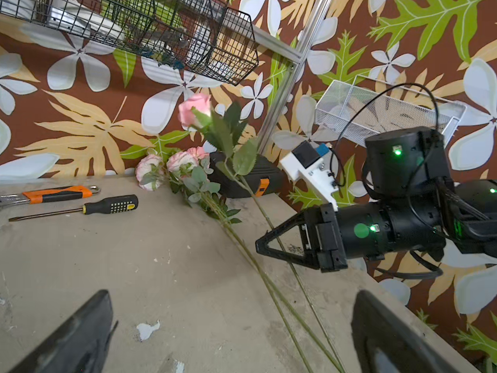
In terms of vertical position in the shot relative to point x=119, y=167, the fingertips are further down.
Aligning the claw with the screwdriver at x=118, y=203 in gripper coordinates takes 20.9 cm to the left and 19.9 cm down.
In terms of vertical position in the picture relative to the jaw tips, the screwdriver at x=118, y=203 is further up.
